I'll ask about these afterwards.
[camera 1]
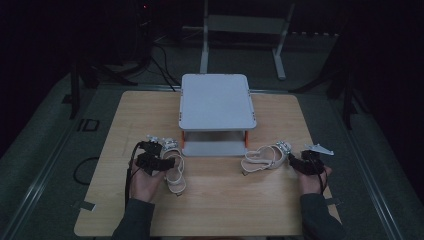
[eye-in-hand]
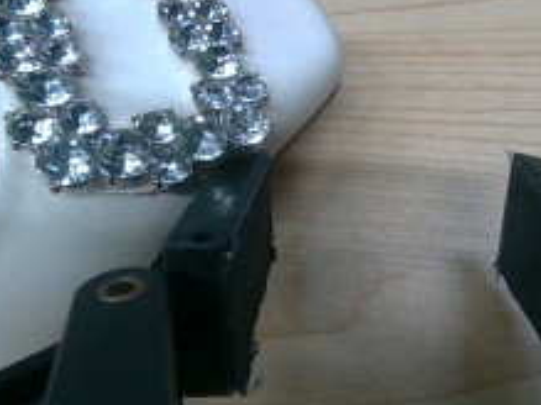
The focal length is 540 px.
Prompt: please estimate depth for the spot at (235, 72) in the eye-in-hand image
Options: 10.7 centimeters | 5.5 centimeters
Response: 10.7 centimeters

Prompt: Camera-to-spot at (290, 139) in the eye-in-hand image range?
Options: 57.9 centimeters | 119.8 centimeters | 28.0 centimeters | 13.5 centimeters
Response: 13.5 centimeters

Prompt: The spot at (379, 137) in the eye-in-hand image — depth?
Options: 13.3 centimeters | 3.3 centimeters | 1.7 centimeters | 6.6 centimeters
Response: 13.3 centimeters

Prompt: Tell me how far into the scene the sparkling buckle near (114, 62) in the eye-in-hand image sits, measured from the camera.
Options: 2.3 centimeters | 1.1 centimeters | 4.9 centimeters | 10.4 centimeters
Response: 10.4 centimeters

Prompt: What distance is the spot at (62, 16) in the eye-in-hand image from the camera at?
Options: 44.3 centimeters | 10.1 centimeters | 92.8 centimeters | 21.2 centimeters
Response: 10.1 centimeters

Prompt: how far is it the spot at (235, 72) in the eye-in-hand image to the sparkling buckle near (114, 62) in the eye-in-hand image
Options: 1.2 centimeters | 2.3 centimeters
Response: 2.3 centimeters

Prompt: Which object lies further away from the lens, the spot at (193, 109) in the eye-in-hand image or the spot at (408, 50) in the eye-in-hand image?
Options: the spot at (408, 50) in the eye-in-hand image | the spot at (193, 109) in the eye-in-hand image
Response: the spot at (408, 50) in the eye-in-hand image

